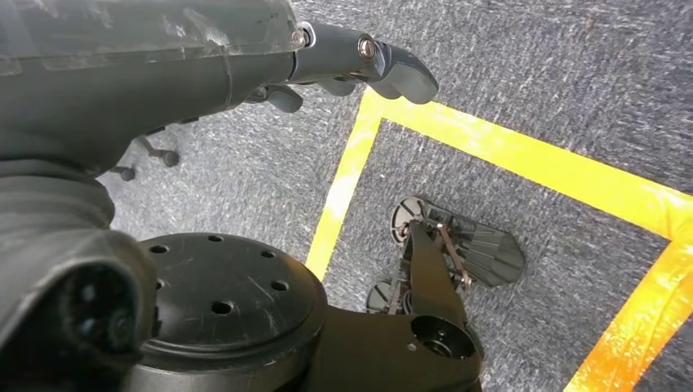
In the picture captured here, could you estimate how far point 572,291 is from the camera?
0.409 meters

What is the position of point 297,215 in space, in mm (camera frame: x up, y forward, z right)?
(-42, 676, -97)

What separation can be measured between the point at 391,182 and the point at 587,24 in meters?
0.306

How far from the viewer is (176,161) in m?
0.929

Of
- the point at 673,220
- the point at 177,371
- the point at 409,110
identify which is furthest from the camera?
the point at 409,110

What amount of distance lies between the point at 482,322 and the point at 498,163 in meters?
0.213

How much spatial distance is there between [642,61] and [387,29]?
31.8 centimetres

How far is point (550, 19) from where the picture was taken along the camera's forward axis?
1.329ft

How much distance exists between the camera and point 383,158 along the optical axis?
0.552m

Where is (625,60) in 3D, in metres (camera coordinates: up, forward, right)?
(0.140, 0.368, 0.293)

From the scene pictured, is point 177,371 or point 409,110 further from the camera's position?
point 409,110

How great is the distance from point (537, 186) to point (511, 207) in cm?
3.9

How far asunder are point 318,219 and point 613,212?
0.434 m

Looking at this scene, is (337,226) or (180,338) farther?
(337,226)

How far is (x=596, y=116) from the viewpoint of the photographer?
38.5 cm

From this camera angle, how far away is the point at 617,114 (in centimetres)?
37.4

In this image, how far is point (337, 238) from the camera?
622mm

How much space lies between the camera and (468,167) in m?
0.472

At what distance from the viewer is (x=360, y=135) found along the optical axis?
1.887ft

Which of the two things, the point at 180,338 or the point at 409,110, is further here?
the point at 409,110

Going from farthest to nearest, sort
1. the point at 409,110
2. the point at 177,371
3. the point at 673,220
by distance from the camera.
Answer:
1. the point at 409,110
2. the point at 673,220
3. the point at 177,371

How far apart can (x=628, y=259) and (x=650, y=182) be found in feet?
0.277

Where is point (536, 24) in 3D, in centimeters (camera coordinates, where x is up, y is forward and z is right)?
(19.9, 41.4, 22.3)
